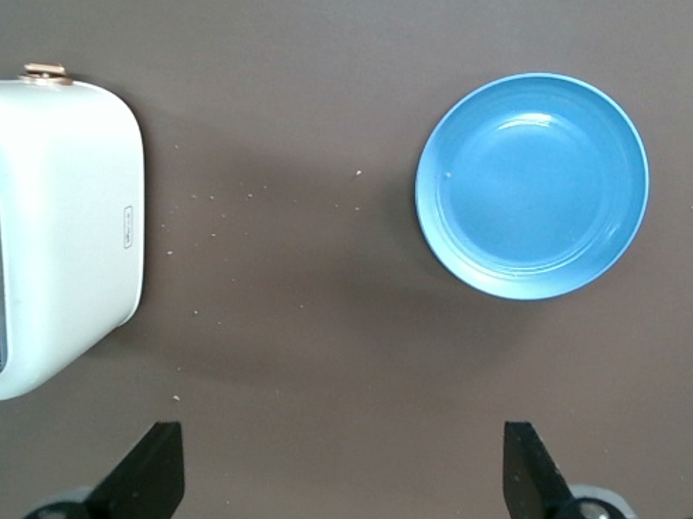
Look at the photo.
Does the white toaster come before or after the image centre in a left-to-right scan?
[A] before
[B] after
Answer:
[A] before
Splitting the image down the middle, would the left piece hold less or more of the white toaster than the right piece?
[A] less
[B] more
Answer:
[B] more
